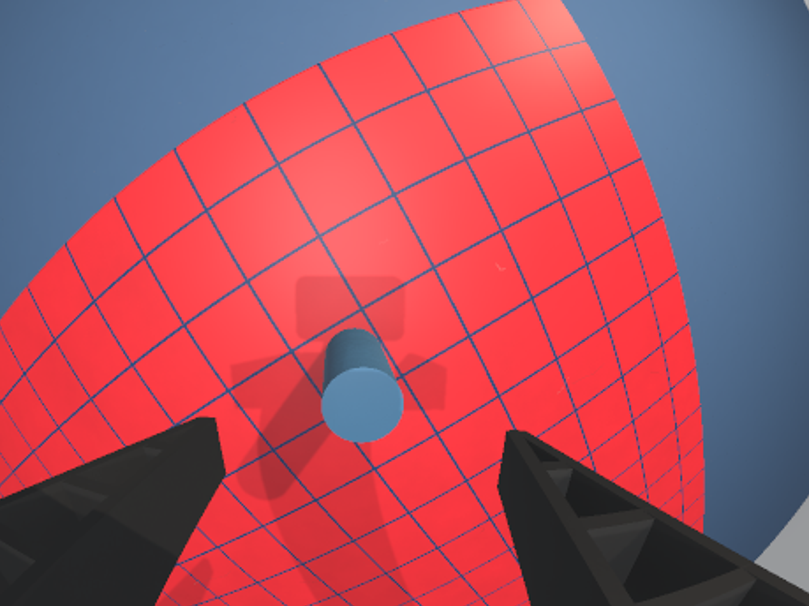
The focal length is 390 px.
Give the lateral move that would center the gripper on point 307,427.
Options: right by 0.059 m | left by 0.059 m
left by 0.059 m
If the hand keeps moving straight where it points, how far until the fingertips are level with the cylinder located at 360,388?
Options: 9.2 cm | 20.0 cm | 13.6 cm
9.2 cm
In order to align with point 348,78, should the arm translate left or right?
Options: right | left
left
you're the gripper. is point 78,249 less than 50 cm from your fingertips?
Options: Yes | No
Yes
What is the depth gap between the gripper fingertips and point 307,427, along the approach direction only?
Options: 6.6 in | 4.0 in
6.6 in
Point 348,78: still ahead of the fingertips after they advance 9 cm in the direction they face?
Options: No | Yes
Yes
